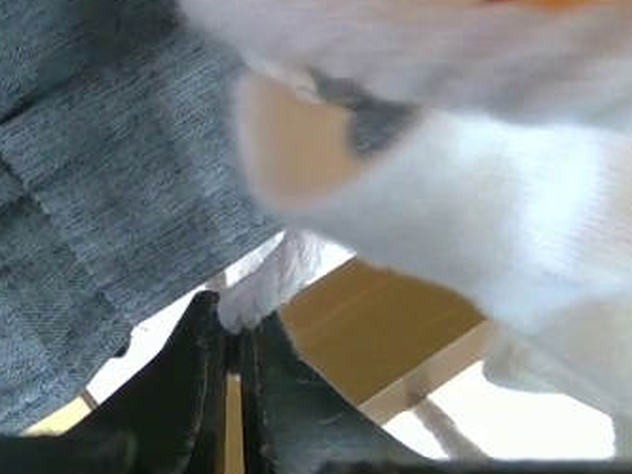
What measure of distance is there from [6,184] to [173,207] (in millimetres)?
37

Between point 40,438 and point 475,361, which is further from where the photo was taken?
point 475,361

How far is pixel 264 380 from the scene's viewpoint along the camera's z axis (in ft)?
0.32

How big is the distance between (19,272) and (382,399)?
0.269 feet

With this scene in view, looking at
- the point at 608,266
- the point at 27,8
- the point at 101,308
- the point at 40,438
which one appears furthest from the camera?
the point at 101,308

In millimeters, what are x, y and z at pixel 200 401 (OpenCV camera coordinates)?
(-14, 20, 89)

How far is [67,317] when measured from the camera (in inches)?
6.05

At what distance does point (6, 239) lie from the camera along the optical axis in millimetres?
142

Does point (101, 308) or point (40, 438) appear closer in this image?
point (40, 438)

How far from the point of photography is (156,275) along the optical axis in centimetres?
16.5

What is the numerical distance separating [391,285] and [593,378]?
0.12m

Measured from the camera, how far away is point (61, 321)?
15.3 centimetres

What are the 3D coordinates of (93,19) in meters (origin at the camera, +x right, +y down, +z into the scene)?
(-0.044, -0.043, 0.140)

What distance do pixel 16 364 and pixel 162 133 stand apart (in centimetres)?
5.7

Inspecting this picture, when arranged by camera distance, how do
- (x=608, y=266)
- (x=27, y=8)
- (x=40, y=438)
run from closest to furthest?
1. (x=40, y=438)
2. (x=608, y=266)
3. (x=27, y=8)

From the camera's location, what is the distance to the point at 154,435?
7.8 centimetres

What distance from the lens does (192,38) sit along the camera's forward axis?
0.15m

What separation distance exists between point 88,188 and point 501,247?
109mm

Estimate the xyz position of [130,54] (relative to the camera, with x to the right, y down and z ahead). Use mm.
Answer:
(-37, -37, 145)

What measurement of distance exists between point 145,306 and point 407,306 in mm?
63

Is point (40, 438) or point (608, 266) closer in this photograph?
point (40, 438)

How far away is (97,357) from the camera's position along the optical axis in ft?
0.52

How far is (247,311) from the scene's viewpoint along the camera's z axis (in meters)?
0.13
